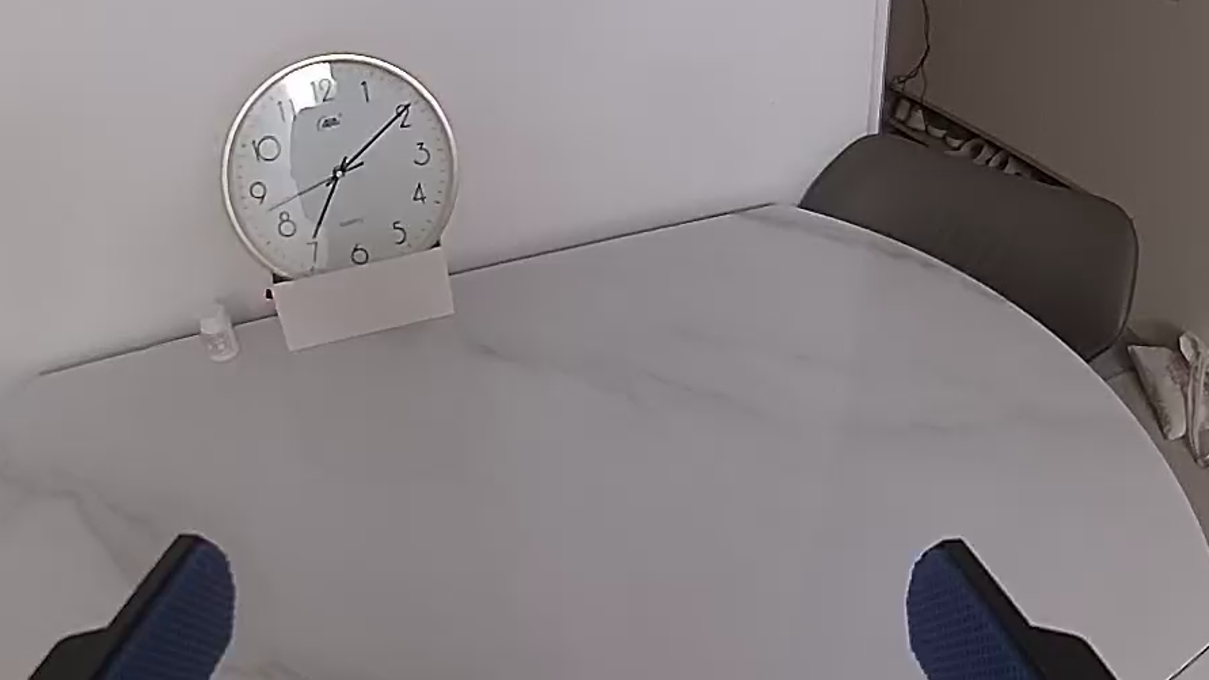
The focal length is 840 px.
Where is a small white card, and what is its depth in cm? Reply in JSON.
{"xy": [362, 304], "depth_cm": 90.3}
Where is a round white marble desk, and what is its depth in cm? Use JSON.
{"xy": [584, 502], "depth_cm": 69.8}
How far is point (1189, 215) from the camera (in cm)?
168.6
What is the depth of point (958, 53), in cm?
238.5
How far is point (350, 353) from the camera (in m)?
0.90
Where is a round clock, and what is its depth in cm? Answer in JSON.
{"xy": [341, 160], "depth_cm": 87.4}
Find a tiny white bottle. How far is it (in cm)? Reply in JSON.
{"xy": [216, 337], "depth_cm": 88.3}
